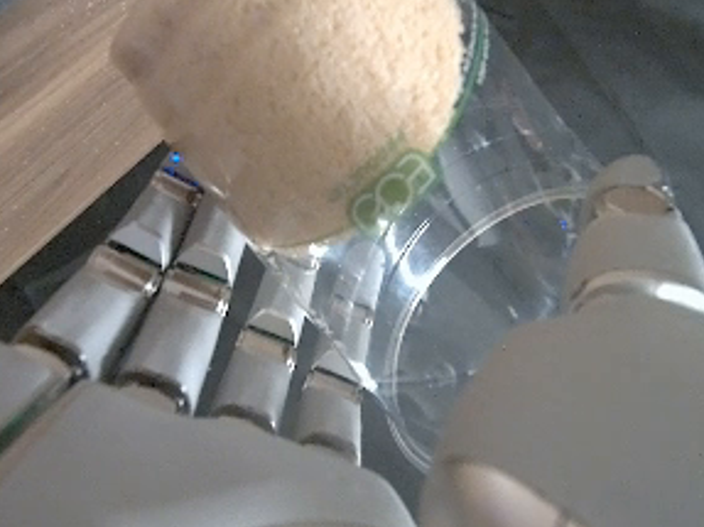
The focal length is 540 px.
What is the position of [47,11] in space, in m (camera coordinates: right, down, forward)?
(-0.113, -0.086, 0.197)

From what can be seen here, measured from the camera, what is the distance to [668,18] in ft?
1.983

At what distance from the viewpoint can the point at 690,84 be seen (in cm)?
60.7

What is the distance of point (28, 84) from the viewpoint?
0.222 metres

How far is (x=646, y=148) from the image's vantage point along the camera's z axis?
1.926 feet

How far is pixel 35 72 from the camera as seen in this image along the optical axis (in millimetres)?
220

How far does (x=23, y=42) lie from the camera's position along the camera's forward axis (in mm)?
199

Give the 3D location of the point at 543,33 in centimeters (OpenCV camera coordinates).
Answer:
(18.2, -20.5, 55.8)

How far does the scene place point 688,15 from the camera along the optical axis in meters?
0.611

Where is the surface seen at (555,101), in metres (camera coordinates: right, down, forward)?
(0.195, -0.143, 0.558)

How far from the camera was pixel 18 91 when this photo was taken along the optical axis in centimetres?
22.0

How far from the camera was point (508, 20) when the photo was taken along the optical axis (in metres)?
0.547
